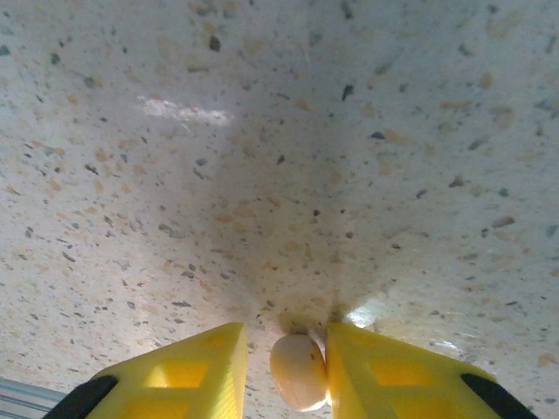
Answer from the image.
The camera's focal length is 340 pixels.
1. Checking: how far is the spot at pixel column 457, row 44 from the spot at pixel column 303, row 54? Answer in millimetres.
Approx. 21 millimetres
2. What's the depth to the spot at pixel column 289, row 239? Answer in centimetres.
Approx. 7 centimetres
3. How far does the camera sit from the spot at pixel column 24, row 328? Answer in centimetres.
Approx. 13 centimetres
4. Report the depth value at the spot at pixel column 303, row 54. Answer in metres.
Approx. 0.05 metres
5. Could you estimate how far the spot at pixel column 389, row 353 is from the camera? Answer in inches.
Approx. 3 inches
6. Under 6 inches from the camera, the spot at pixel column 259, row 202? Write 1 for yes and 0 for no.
1
